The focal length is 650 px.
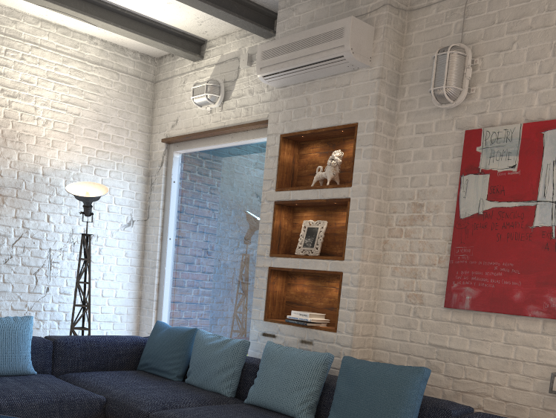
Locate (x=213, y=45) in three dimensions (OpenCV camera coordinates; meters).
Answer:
(-0.51, -1.26, 5.57)

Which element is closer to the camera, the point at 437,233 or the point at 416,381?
the point at 416,381

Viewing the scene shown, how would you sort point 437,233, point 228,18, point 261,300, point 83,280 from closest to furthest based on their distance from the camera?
point 437,233, point 261,300, point 228,18, point 83,280

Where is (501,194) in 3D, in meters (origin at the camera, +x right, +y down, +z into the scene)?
(1.15, -0.07, 3.42)

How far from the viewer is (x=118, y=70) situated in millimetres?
5944

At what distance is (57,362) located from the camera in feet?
14.4

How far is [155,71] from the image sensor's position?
619cm

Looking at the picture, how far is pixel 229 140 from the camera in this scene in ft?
17.5

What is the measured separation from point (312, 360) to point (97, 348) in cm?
183

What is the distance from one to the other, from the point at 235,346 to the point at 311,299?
635 millimetres

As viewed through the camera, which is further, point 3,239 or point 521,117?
point 3,239

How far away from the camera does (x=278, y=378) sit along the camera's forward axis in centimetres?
359

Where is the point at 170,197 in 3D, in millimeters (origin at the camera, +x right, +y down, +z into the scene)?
(-948, -93, 5864)

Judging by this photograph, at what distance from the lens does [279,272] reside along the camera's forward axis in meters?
4.50

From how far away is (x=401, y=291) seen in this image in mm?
3819

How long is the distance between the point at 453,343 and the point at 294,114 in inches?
73.2

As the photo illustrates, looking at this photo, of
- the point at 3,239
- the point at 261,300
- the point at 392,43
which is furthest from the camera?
the point at 3,239

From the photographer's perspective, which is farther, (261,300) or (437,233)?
(261,300)

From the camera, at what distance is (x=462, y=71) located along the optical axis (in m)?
3.67

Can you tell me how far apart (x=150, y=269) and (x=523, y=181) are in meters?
3.56

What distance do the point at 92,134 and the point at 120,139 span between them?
26 cm

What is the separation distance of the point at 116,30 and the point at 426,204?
278 centimetres

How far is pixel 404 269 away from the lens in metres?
3.83
